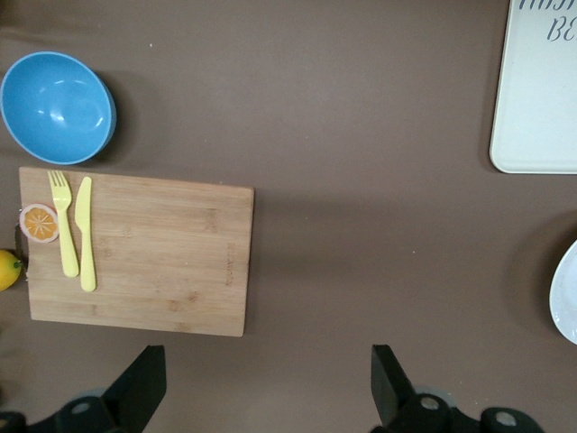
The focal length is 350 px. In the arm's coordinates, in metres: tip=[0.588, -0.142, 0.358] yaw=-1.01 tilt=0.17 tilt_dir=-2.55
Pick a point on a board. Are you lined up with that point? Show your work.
Board: at (153, 253)
Going straight down, the gripper lands at: (282, 198)
Offset right in the picture ≈ -0.193 m
Offset up in the picture ≈ -0.075 m
Picture right, in the arm's axes = (cos(yaw), sin(yaw)) = (cos(-1.01), sin(-1.01)) = (0.532, -0.847)
Picture up, in the arm's axes = (-sin(yaw), cos(yaw)) = (0.847, 0.532)
Move = offset right × picture right + offset up × picture up = -0.193 × (0.532, -0.847) + (-0.075) × (0.847, 0.532) = (-0.166, 0.124) m
Goal = tip + move = (0.588, -0.142) + (-0.166, 0.124) = (0.422, -0.018) m
Distance to move = √((-0.166)² + 0.124²) = 0.207 m
Lined up (within 0.02 m)? 0.207 ≥ 0.02, so no
